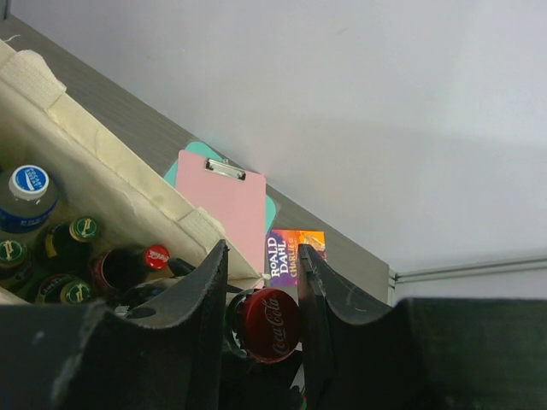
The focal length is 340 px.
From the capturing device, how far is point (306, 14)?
44.7cm

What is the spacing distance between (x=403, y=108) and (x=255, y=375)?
48.0 centimetres

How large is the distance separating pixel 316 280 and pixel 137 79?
628 mm

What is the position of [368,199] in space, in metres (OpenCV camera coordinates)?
(0.222, -0.017, 0.790)

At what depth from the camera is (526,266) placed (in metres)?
0.87

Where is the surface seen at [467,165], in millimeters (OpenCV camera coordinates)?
(363, -78, 628)

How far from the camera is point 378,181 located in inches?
28.55

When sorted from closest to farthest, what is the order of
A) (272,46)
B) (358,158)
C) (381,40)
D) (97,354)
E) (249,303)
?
(97,354)
(249,303)
(381,40)
(272,46)
(358,158)

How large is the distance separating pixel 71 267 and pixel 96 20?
38.0cm

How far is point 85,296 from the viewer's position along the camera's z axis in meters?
0.35

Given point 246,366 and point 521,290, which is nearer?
point 246,366

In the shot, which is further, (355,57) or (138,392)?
(355,57)

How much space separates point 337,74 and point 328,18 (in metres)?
0.09

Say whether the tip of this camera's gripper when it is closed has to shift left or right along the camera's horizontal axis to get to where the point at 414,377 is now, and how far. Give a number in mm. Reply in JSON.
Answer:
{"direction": "right", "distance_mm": 18}

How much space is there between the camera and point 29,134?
0.31 metres

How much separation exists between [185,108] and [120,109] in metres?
0.12

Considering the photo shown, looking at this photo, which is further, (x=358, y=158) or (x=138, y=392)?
(x=358, y=158)

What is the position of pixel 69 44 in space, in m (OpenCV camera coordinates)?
(-0.351, -0.278, 0.569)

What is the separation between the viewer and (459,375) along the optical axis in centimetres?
3.0

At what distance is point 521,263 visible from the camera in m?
0.88

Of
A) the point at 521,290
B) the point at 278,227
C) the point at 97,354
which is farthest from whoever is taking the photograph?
the point at 521,290

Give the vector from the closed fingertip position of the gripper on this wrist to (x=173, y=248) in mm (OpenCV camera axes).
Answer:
(-103, 27, 207)

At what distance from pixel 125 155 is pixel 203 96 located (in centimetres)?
34.9

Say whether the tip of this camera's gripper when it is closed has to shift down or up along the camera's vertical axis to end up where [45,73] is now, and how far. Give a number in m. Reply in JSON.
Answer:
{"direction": "up", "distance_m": 0.124}

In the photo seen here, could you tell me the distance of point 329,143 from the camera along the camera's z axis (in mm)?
652

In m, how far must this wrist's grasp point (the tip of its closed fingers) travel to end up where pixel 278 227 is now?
0.65

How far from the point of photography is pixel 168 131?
0.67 meters
